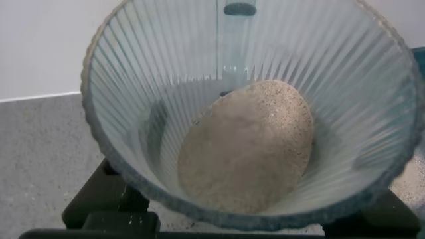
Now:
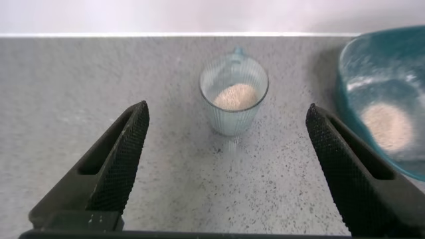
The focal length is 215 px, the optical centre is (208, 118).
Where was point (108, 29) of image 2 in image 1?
[70, 89]
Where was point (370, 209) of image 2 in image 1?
on the gripper
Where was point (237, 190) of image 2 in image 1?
out of view
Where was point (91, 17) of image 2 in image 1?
[49, 79]
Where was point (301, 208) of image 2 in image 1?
out of view
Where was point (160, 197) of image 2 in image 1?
out of view
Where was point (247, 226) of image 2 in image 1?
out of view
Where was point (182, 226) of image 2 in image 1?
out of view
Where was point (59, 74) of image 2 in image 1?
[13, 143]
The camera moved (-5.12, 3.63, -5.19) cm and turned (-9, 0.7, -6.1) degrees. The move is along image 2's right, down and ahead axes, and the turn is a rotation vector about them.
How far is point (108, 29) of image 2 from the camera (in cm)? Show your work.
In image 1: (70, 89)
Lens distortion: small
Without the rotation = (70, 89) rotated by (9, -0.7, 6.1) degrees = (66, 38)
Disparity in x = 66 - 108 = -42 px
Pixels from centre = 66 - 208 = -142 px
Depth = (focal length * move right - pixels from centre * move ahead) / disparity = (215 * (-5.12) - (-142) * (-5.19)) / (-42) = (-1100.8 - 736.98) / (-42) = -1837.78 / (-42) = 43.8 cm
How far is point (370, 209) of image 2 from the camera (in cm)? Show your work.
In image 1: it moves with the camera, so can't triangulate
Depth ≈ 7.2 cm
